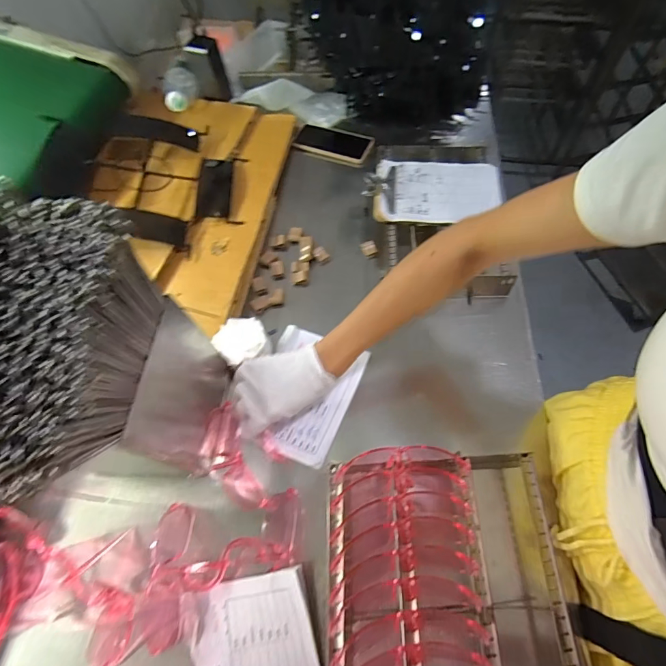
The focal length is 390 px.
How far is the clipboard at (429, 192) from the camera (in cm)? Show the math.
Opposite edges: (374, 191), (502, 195)
Real span ≈ 22.1 cm
Apparent span = √((502 − 374)² + (195 − 191)²) = 128 px
Distance from the camera = focal length × real span ÷ apparent span = 390 × 22.1 ÷ 128 = 67.3 cm
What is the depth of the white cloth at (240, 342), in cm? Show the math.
Opposite edges: (215, 350), (263, 326)
Real span ≈ 7.5 cm
Apparent span = √((263 − 215)² + (350 − 326)²) = 54 px
Distance from the camera = focal length × real span ÷ apparent span = 390 × 7.5 ÷ 54 = 54.2 cm
